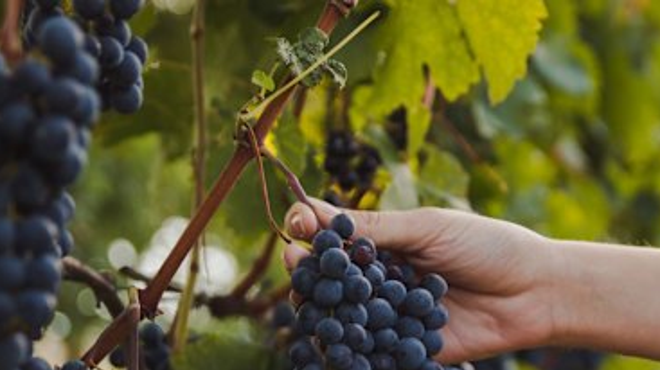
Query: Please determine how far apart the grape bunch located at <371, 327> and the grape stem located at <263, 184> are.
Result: 9.3 cm.
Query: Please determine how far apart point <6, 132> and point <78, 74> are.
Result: 3.9 cm.
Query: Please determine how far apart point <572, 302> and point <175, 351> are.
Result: 26.1 cm.
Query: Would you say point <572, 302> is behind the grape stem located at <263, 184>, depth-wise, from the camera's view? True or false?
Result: True.
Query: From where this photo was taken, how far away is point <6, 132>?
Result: 68.3 cm.
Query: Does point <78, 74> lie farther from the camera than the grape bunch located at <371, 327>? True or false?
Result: False.
